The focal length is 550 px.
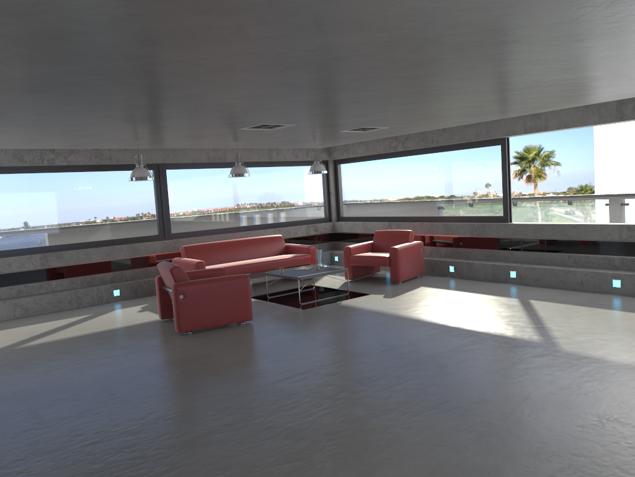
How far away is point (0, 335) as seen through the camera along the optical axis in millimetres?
7707

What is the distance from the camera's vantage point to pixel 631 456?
11.0 feet

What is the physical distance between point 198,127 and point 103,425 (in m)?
3.99

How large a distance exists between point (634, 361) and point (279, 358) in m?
3.39

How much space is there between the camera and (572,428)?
3.78 metres

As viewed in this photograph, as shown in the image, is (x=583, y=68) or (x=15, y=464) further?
(x=583, y=68)

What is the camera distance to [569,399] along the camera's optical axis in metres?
4.27

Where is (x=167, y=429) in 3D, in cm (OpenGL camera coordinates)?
(-114, -145, -419)

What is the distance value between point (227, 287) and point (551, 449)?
4.69m

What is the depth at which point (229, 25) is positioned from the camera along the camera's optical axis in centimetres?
294

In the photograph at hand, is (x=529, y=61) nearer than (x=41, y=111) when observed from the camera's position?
Yes

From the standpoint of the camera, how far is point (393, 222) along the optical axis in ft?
38.6

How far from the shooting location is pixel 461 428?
12.7 ft

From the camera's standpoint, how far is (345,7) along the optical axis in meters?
2.78

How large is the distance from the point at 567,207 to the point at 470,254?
2.62 metres

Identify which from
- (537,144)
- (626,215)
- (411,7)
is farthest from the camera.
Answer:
(537,144)

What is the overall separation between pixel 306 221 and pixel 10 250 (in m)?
6.18

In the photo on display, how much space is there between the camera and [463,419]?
4030 mm

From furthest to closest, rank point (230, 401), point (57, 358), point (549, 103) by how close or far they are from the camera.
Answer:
1. point (549, 103)
2. point (57, 358)
3. point (230, 401)

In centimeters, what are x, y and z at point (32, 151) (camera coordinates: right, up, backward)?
(-479, 145, -924)

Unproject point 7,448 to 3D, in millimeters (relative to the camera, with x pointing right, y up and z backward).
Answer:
(-2273, -1536, -4035)

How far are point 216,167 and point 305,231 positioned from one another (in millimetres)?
2619
